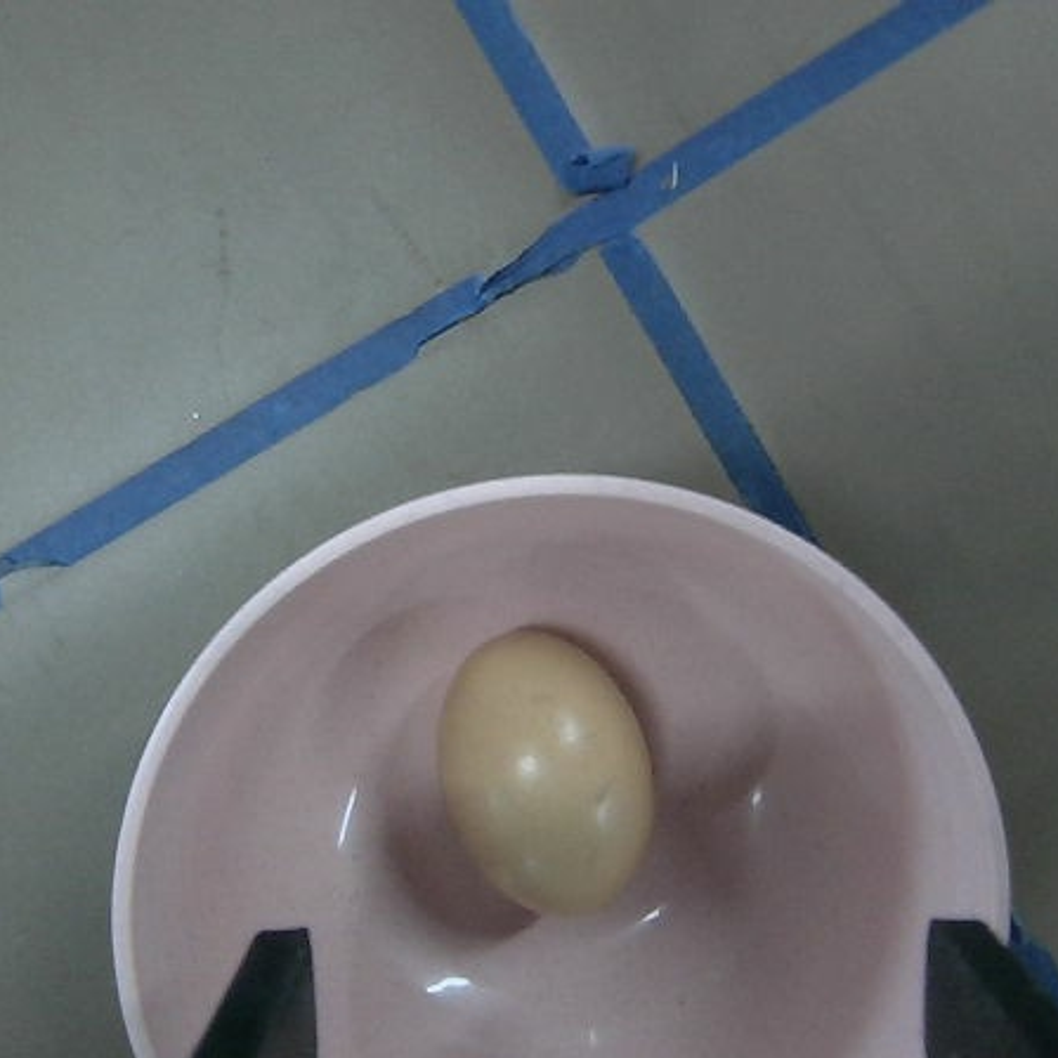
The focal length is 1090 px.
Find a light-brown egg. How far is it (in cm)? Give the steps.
Pixel: (546, 768)
Opposite edges: (546, 634), (546, 910)
Span in the image = 910 - 634 = 276 px
True span ~ 5.4 cm
Distance from the camera = focal length * true span / span in the image = 1090 * 5.4 / 276 = 21.3 cm
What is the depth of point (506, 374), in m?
0.23
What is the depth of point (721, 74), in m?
0.23
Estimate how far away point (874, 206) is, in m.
0.23
